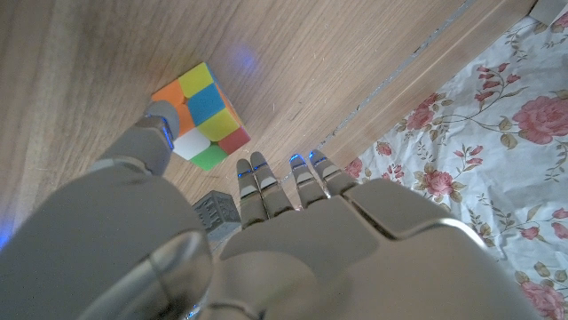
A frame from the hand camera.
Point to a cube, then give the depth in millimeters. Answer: (x=201, y=114), 135 millimeters
